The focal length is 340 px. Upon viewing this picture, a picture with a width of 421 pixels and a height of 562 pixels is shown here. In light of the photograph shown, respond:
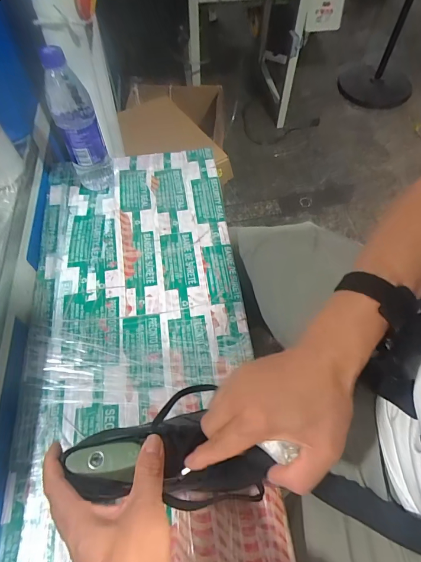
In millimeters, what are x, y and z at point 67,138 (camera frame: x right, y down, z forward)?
(-230, -228, 550)

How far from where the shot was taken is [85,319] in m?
0.506

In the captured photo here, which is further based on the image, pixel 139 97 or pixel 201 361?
pixel 139 97

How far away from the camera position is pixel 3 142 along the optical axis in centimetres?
51.7

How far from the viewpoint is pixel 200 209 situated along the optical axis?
61.3 cm

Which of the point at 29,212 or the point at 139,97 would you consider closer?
the point at 29,212

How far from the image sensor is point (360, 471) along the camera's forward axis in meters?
0.378

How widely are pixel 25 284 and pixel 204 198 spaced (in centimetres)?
33.1

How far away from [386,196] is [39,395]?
156.5 centimetres

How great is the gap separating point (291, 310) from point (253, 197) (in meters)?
1.139

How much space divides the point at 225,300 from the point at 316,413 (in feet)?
0.867

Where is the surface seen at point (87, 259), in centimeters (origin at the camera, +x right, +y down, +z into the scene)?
(-20.2, -3.4, 56.3)

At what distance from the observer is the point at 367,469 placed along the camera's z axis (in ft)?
1.219

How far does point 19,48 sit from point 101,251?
0.341 m

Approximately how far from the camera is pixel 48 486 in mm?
306

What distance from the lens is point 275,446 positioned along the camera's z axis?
0.285 metres

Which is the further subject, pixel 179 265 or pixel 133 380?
pixel 179 265

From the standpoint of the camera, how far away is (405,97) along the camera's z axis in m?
1.950

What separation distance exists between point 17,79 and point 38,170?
0.151 meters

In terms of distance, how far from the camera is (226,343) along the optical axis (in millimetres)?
485

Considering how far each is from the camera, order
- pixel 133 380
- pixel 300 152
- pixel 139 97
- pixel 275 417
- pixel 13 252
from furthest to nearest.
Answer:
pixel 300 152
pixel 139 97
pixel 13 252
pixel 133 380
pixel 275 417

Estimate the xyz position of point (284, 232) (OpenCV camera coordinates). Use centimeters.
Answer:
(12.5, -8.1, 57.6)

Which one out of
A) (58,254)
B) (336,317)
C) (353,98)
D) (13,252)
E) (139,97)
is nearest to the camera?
(336,317)
